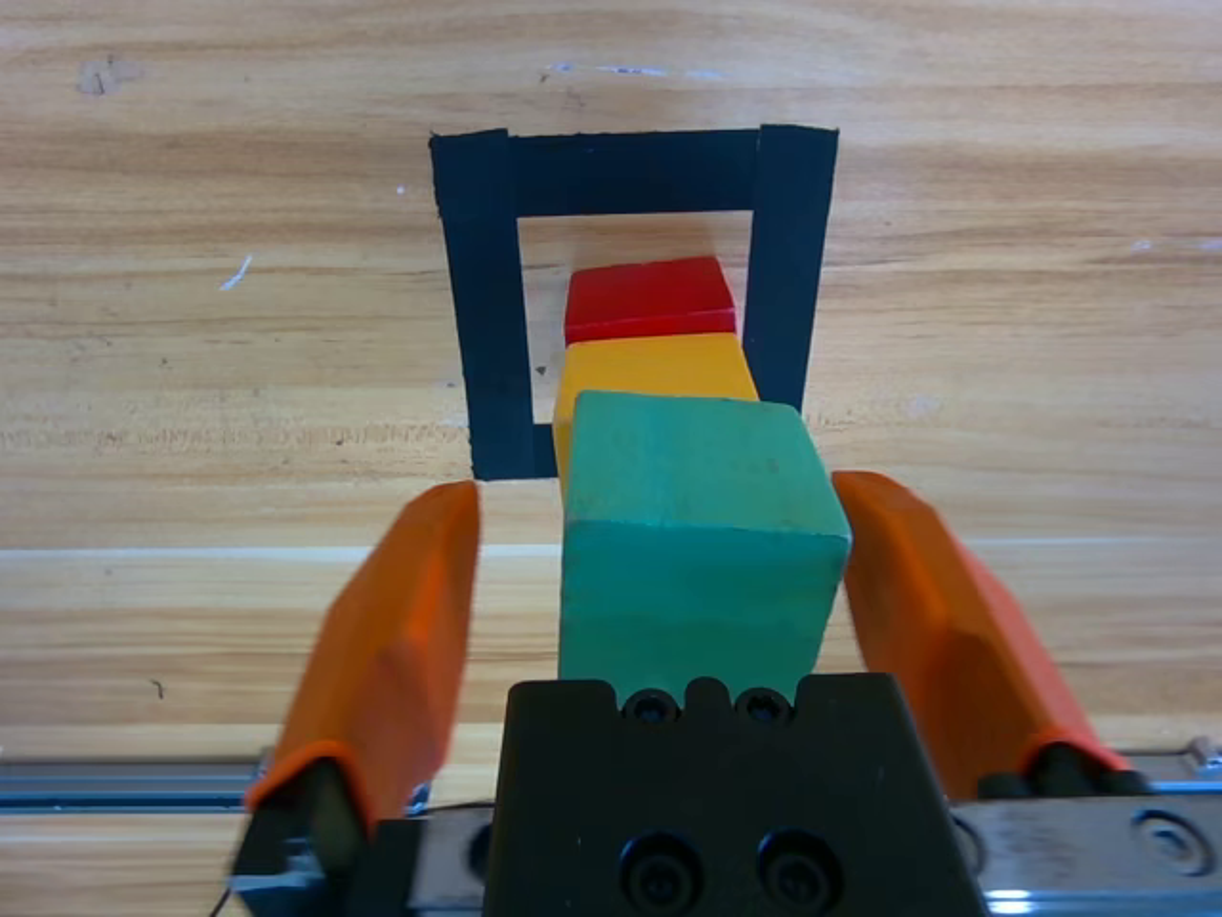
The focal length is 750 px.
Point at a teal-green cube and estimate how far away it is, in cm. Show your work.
Pixel: (707, 526)
Opposite edges: (563, 544), (845, 559)
Size in the image = √((845 − 563)² + (559 − 544)²) = 282 px
Physical size ≈ 3.9 cm
Distance from the camera = focal length × physical size ÷ size in the image = 750 × 3.9 ÷ 282 = 10.4 cm
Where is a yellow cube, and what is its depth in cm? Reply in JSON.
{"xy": [676, 363], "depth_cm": 15.8}
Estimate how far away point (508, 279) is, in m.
0.21
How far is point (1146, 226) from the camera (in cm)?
19.8
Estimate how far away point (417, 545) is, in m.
0.12
